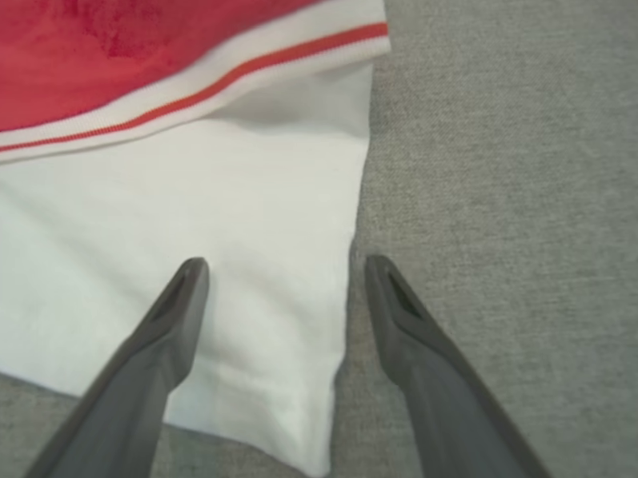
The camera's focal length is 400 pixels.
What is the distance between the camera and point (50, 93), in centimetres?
Close to 13.5 centimetres.

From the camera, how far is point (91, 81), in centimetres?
Depth: 13.5 centimetres.

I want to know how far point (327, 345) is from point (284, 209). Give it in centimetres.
Roughly 4.1 centimetres.

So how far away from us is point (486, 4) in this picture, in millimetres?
Around 164 millimetres.

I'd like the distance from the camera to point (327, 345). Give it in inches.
I'd say 3.9 inches.

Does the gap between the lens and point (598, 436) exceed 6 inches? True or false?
false

